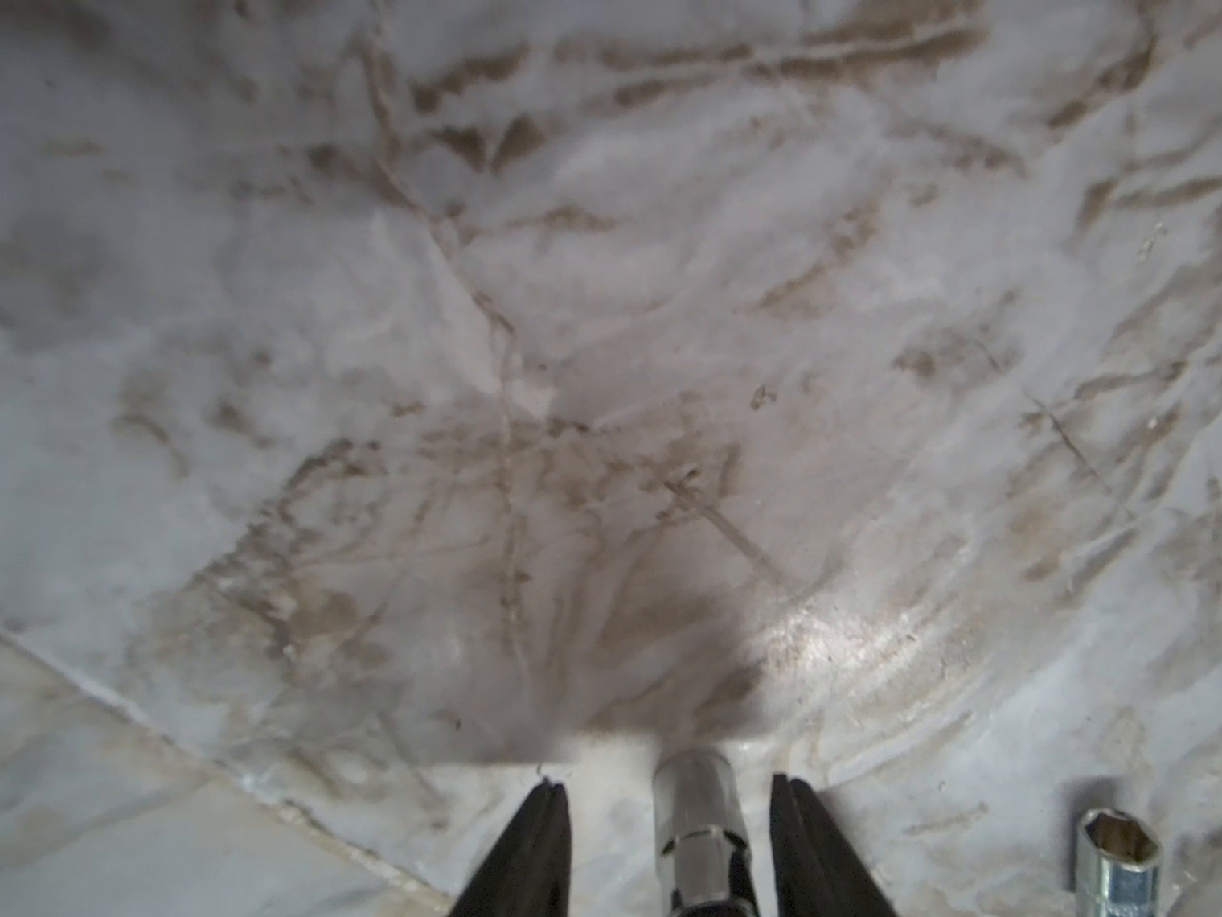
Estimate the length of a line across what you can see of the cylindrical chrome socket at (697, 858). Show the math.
True span: about 1.6 cm
Edges: (655, 863), (749, 852)
Span in the image = sqrt((749 - 655)^2 + (863 - 852)^2) = 95 px
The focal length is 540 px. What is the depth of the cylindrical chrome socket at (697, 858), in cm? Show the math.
Depth = focal length * true span / span in the image = 540 * 1.6 / 95 = 9.1 cm
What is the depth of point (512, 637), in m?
0.10
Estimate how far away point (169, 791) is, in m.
0.10
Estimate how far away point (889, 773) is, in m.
0.11
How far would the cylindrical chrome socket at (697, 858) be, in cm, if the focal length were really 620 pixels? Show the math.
Depth = focal length * true span / span in the image = 620 * 1.6 / 95 = 10.4 cm
